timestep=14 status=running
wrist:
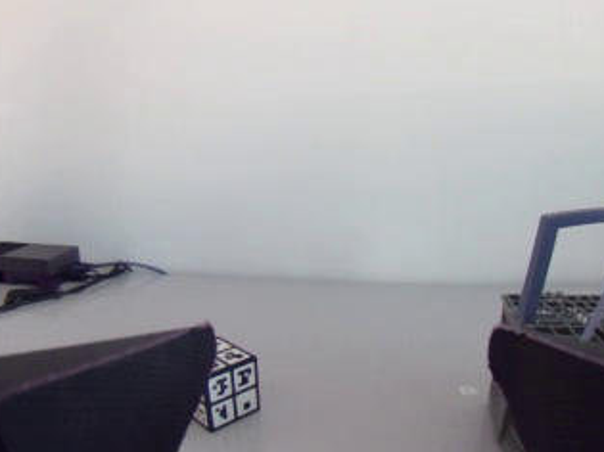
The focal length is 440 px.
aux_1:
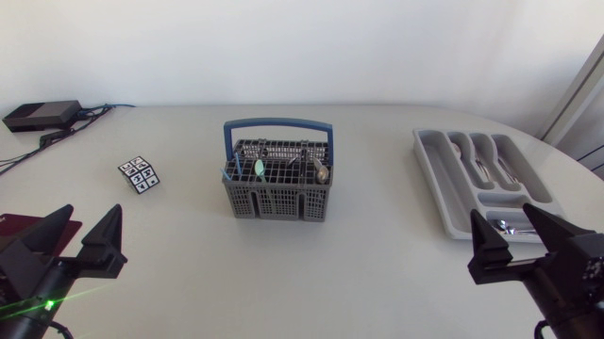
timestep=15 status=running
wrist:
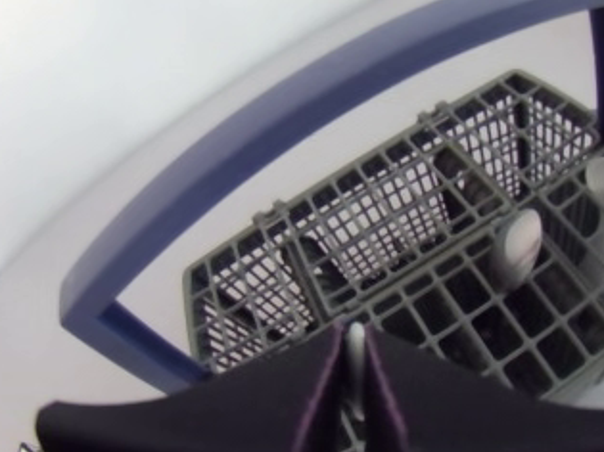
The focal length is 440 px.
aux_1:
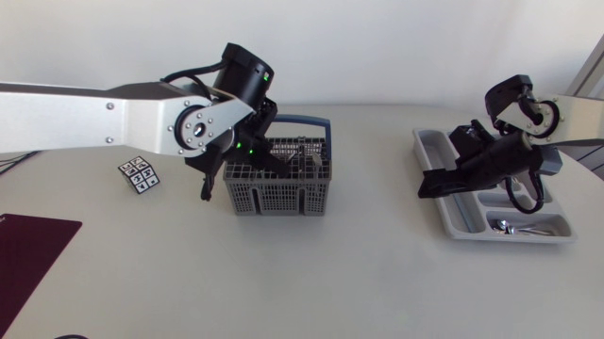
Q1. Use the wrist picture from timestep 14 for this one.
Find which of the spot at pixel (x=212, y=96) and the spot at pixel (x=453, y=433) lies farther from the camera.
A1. The spot at pixel (x=212, y=96)

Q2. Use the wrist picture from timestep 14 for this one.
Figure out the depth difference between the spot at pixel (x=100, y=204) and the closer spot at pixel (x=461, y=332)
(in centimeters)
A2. Approx. 28.4 centimeters

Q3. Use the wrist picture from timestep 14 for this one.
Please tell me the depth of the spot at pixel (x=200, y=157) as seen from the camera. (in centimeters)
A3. Approx. 81.5 centimeters

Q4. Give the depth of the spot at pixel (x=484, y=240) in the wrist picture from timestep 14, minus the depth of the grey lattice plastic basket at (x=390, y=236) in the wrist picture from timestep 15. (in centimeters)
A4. 58.6 centimeters

